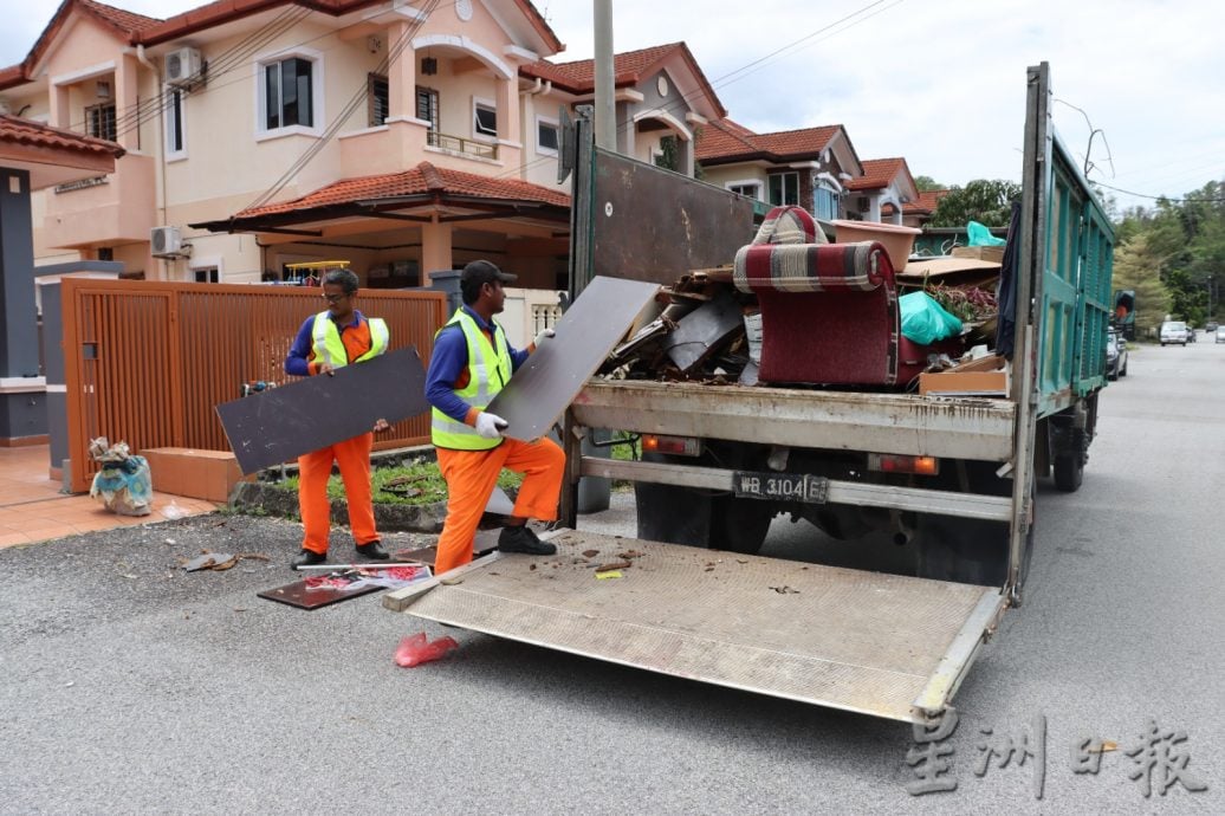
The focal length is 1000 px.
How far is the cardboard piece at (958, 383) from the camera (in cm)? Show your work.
Edge pixels: (919, 383), (1009, 383)
Real size ≈ 39.6 cm
Size in pixels = 1009 − 919 = 90 px
Depth = focal length × real size / size in pixels = 1000 × 39.6 / 90 = 440.0 cm
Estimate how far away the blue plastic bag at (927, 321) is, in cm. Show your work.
Edge pixels: (900, 322), (962, 323)
Real size ≈ 31.0 cm
Size in pixels = √((962 − 900)² + (323 − 322)²) = 62 px
Depth = focal length × real size / size in pixels = 1000 × 31.0 / 62 = 500.0 cm
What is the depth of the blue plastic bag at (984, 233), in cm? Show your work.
Edge pixels: (967, 239), (1005, 239)
Real size ≈ 26.6 cm
Size in pixels = 1005 − 967 = 38 px
Depth = focal length × real size / size in pixels = 1000 × 26.6 / 38 = 700.0 cm
